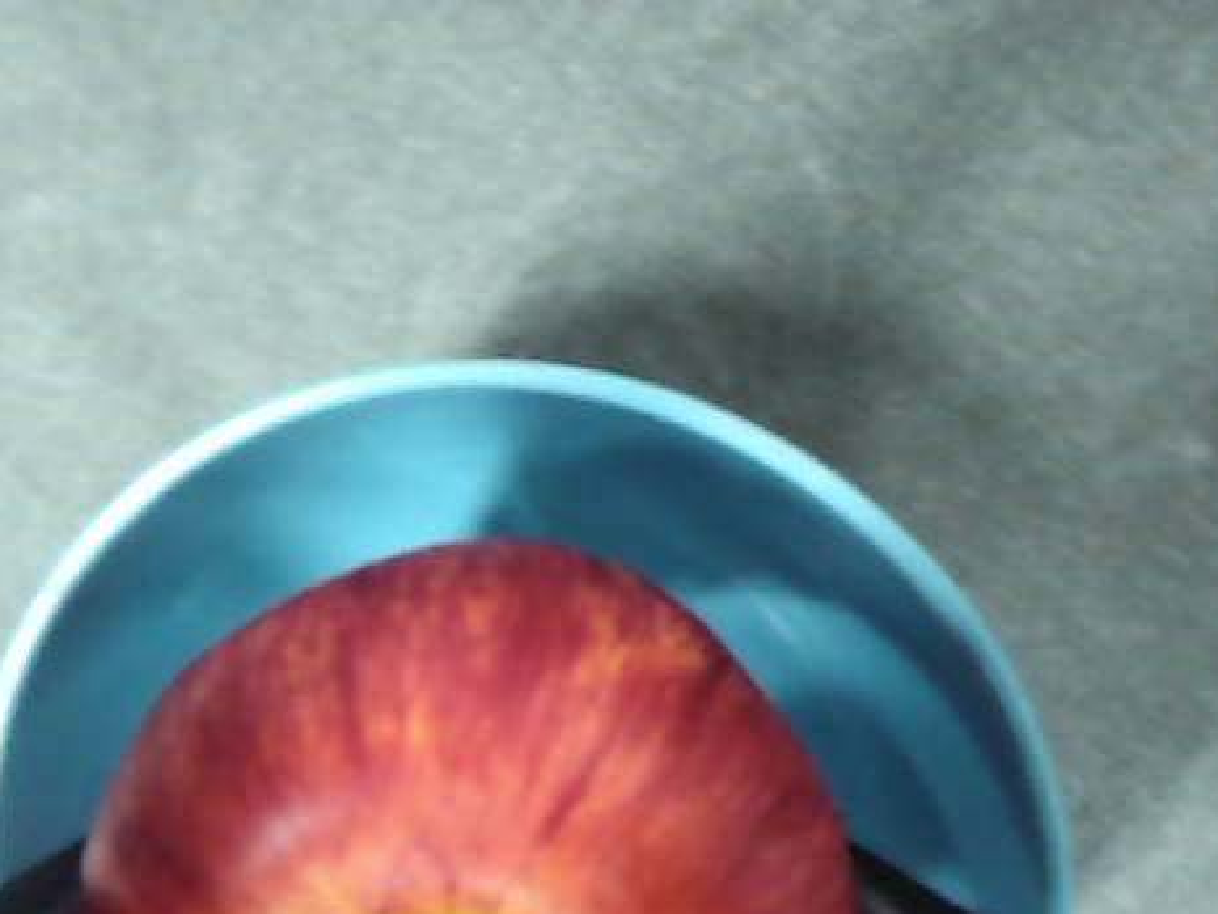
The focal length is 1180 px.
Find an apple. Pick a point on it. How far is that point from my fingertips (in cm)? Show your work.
Where the fingertips would meet: at (475, 852), depth ~ 13.4 cm
Apple: at (470, 865), depth ~ 8.7 cm
Forward = object depth - fingertip depth = 8.7 - 13.4 = -4.7 cm
Right of the fingertips ~ 0.0 cm
Down from the fingertips ~ -0.8 cm
Distance = sqrt(forward**2 + right**2 + down**2) = sqrt((-4.7)**2 + 0.0**2 + (-0.8)**2) = 4.8 cm
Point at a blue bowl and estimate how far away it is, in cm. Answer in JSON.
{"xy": [370, 464], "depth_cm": 15.0}
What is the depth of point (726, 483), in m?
0.129
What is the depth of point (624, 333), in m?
0.171
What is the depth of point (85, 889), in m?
0.101
